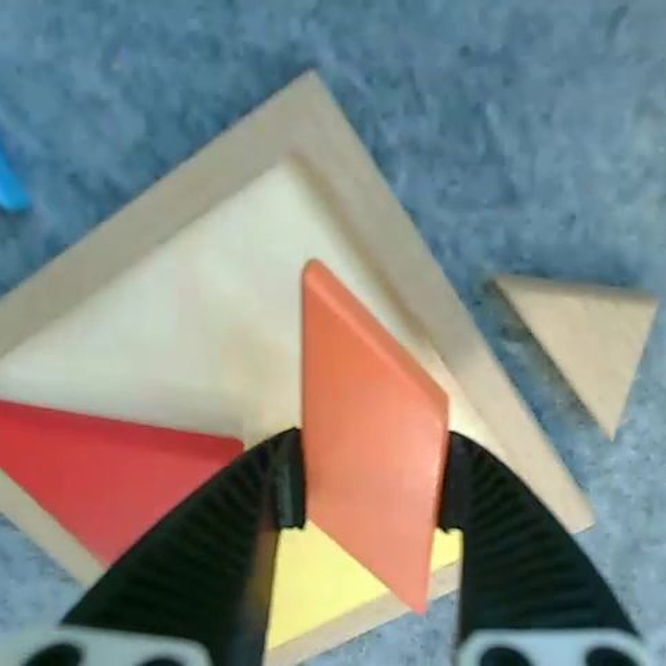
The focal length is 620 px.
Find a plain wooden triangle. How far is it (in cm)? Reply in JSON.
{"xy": [583, 342], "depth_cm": 13.3}
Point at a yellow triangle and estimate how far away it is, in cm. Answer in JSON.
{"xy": [326, 588], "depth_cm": 16.0}
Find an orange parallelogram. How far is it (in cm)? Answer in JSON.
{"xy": [369, 430], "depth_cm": 11.0}
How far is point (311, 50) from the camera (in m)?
0.119
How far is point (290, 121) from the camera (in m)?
0.117
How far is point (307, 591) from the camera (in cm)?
16.0
